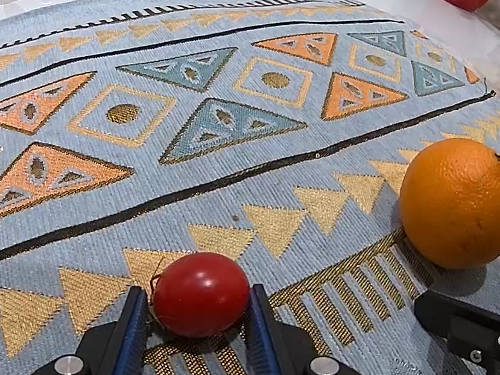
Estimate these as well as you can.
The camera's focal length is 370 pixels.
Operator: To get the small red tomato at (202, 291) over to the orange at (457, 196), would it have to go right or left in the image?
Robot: right
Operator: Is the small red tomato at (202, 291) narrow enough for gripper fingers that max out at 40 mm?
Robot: yes
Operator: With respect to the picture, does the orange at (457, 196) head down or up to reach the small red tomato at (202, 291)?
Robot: down
